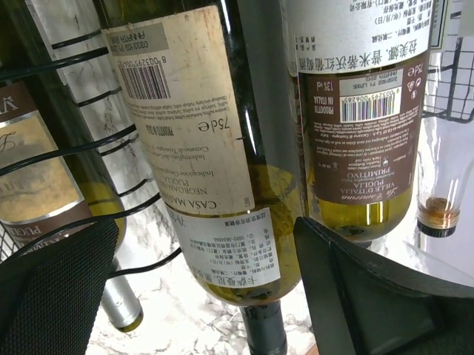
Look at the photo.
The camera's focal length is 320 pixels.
Would pushing the labelled bottle seen at <5, 121> to the right, as seen from the camera, move it toward the wine bottle seen at <197, 58>? Answer: yes
Which side of the wine bottle seen at <197, 58> is the labelled bottle seen at <5, 121> not on, left or right? Answer: right
